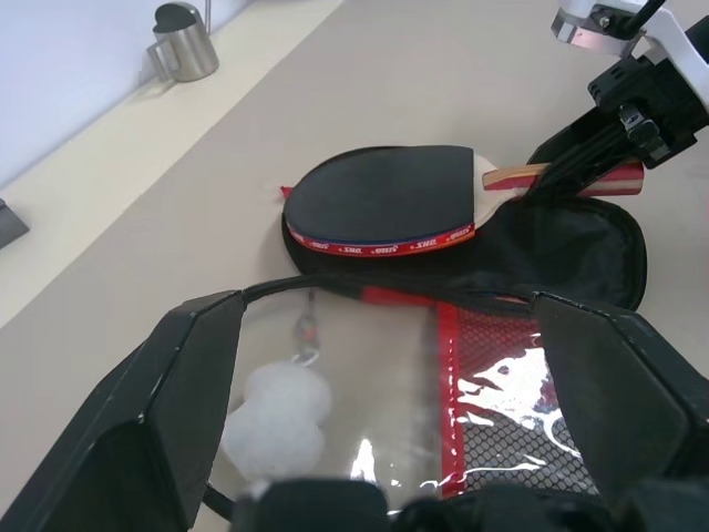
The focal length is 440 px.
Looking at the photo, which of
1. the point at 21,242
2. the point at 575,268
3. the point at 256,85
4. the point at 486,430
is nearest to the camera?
the point at 486,430

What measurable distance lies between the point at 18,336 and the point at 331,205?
270 millimetres

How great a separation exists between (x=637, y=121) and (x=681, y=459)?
0.237 m

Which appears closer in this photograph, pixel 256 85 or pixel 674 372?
pixel 674 372

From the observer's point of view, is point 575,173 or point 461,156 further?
point 461,156

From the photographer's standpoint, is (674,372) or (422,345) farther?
(422,345)

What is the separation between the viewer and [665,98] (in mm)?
234

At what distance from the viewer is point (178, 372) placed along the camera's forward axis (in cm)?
6.7

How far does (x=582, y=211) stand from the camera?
322 mm

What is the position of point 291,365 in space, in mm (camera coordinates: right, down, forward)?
(-39, 60, 274)

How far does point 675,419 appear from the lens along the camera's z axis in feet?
0.200

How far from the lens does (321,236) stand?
1.037ft

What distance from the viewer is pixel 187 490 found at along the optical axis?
6.9 centimetres

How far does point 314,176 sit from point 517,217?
0.169m

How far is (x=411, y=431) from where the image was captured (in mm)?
245

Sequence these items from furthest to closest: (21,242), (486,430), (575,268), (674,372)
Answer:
1. (21,242)
2. (575,268)
3. (486,430)
4. (674,372)

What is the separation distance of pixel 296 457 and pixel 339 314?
0.320 ft

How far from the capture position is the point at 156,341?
0.071 m

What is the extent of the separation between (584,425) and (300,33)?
0.695 m

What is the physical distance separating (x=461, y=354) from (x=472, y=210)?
0.102 metres

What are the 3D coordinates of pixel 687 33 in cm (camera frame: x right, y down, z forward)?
(17.1, -12.2, 22.8)

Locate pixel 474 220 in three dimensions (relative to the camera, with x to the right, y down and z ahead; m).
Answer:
(0.080, -0.033, 0.297)

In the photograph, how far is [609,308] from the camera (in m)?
0.081
